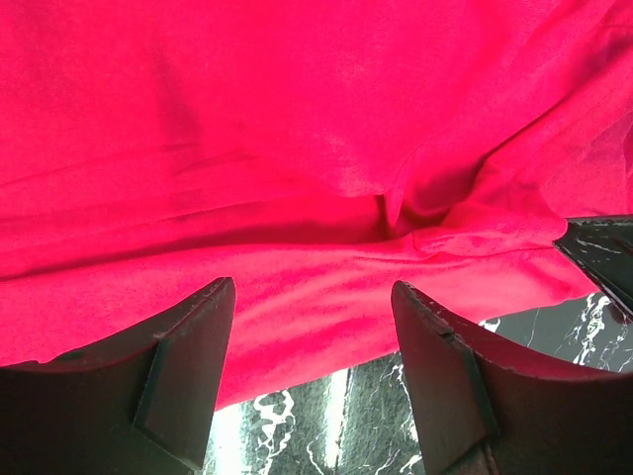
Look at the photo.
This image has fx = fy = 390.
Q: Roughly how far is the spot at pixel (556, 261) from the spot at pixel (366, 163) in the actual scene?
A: 16.8cm
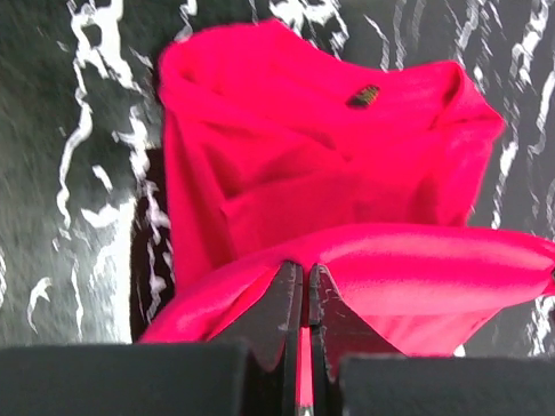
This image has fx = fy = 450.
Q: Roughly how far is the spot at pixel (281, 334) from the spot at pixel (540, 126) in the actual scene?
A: 38.9cm
